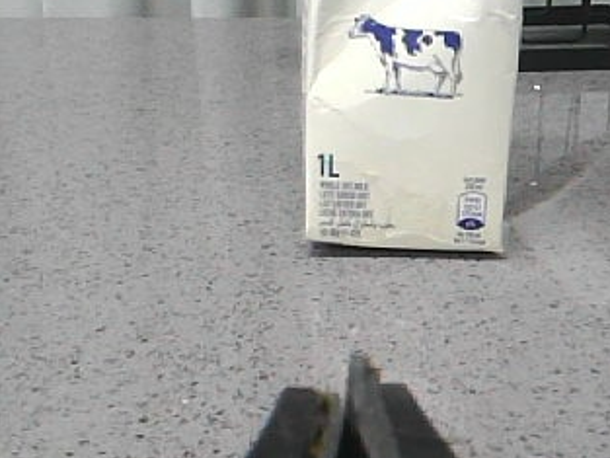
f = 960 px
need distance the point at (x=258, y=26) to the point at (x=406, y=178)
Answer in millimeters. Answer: 413 millimeters
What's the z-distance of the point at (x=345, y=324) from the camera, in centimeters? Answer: 31.0 centimeters
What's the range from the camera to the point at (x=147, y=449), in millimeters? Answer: 254 millimeters
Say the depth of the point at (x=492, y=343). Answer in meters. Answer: 0.297 meters
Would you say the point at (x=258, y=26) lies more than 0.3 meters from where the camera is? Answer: yep
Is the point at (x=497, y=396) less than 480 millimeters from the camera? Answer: yep
